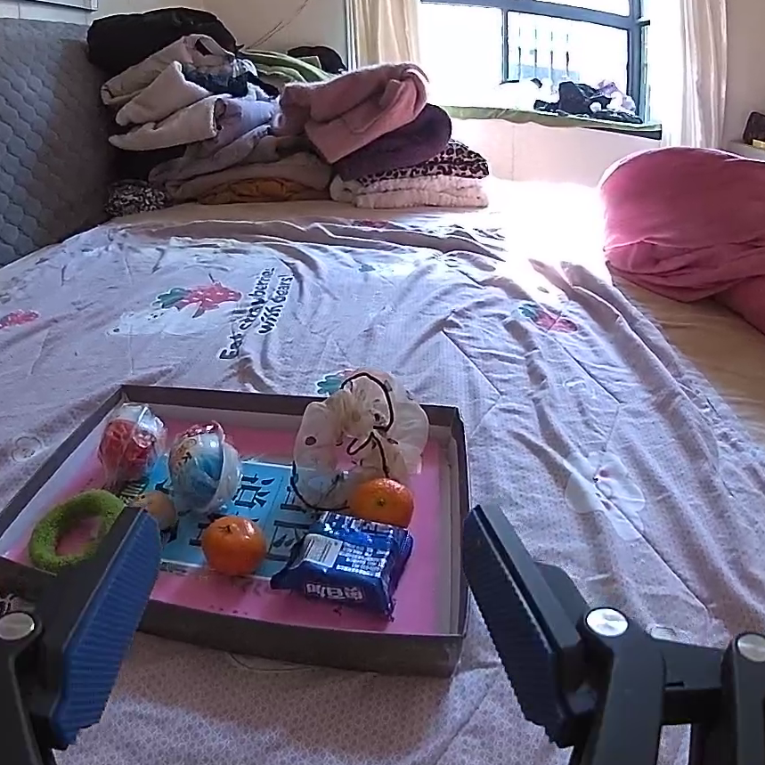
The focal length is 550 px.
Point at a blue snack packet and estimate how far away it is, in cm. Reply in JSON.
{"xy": [343, 562], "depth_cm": 29.6}
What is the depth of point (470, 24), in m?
2.813
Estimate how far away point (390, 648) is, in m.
0.248
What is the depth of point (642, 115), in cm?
271.1
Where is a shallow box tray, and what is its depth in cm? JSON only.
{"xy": [321, 645], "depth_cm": 25.5}
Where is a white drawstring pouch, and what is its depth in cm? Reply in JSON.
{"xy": [361, 433], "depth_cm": 38.2}
